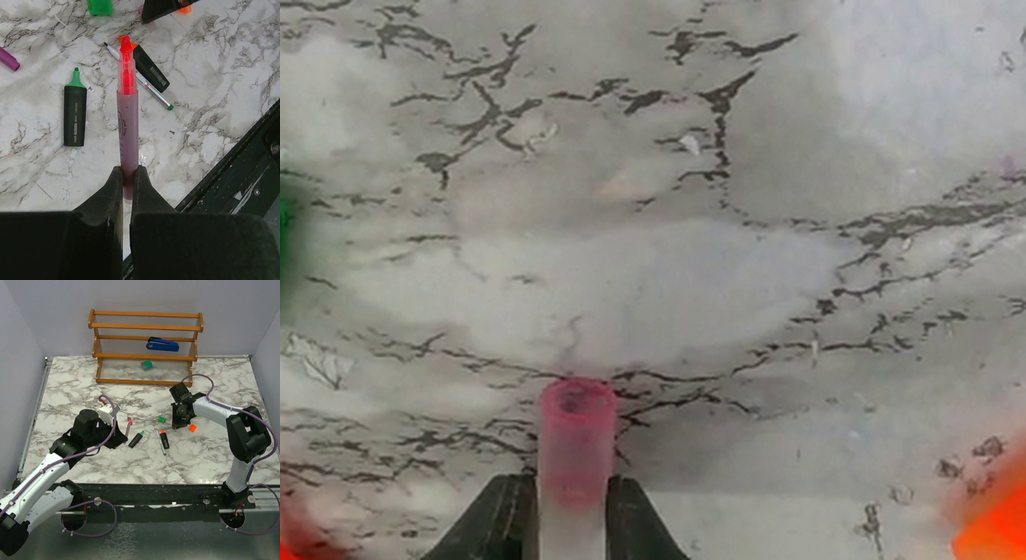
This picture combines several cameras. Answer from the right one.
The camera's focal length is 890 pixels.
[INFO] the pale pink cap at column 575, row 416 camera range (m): 0.143
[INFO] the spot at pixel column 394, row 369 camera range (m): 0.147
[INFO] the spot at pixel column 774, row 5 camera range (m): 0.119
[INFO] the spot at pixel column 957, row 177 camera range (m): 0.126
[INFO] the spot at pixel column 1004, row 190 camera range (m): 0.127
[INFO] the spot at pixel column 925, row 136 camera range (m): 0.124
